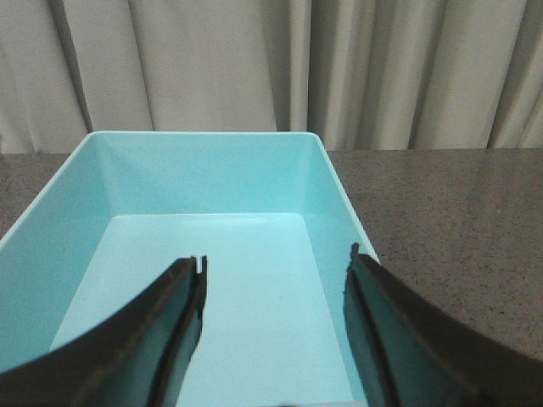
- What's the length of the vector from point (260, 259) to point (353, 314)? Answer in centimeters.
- 31.2 centimeters
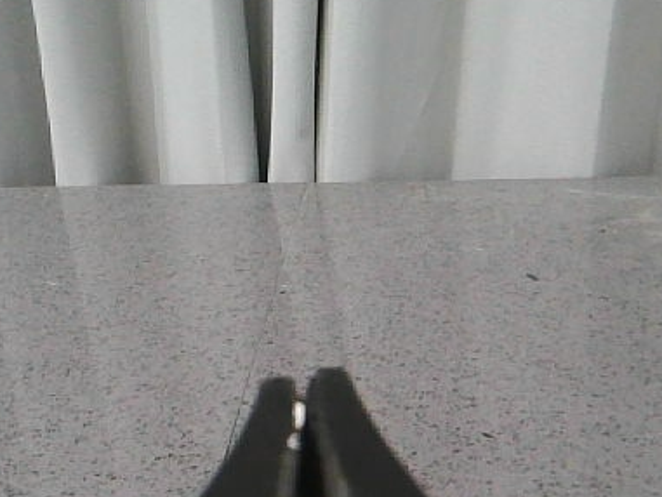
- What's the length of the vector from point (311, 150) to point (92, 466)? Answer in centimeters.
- 40.2 centimeters
